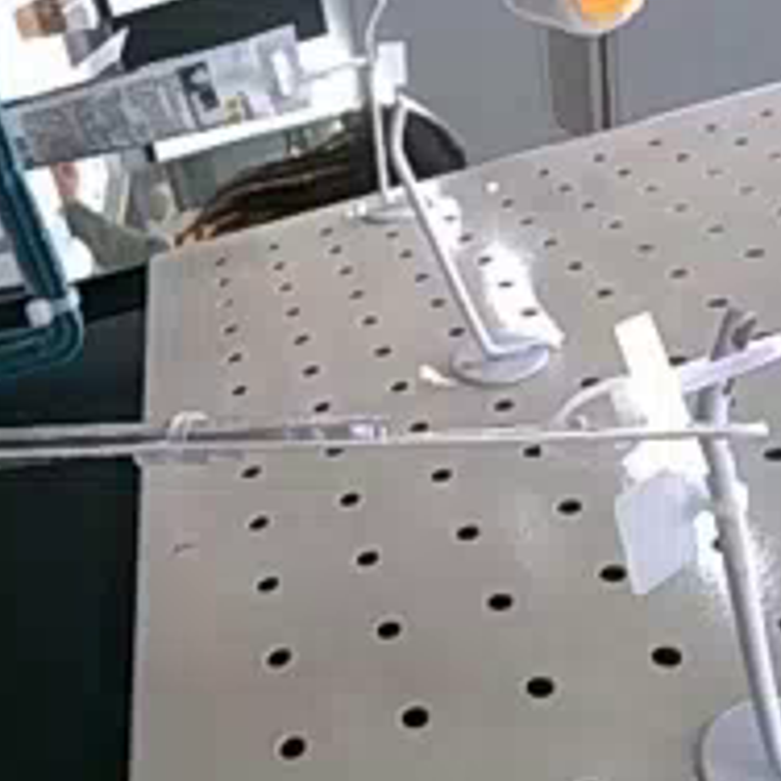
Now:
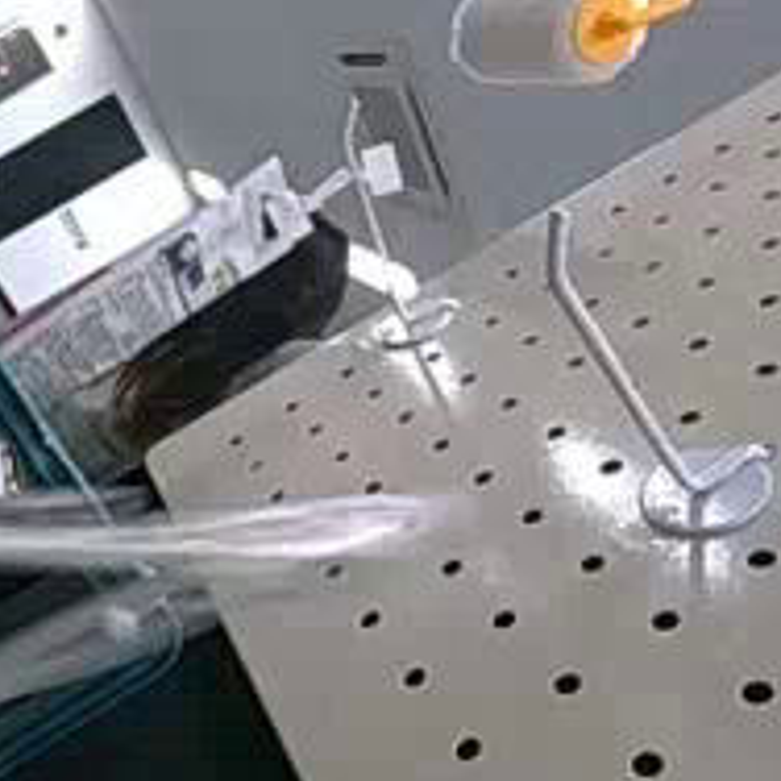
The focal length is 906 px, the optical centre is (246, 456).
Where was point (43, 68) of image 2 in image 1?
out of view
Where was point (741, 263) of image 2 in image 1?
[650, 219]
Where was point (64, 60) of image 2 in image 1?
out of view
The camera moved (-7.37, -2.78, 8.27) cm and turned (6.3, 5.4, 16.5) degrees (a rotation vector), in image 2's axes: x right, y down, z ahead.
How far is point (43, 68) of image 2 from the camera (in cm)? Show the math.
Same point in image 1: out of view, so can't triangulate
Estimated depth ≈ 308.3 cm
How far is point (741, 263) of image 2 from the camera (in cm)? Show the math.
Same point in image 1: (650, 219)
Lens distortion: small
Without the rotation = (650, 219) rotated by (-6.3, -5.4, -16.5) degrees = (479, 241)
Parallax in x = 479 - 741 = -262 px
Pixels from centre = 479 - 246 = 233 px
Depth = (focal length × move right - pixels from centre × move ahead) / parallax = (906 × (-7.37) - 233 × 8.27) / (-262) = (-6677.22 - 1926.91) / (-262) = -8604.13 / (-262) = 32.8 cm
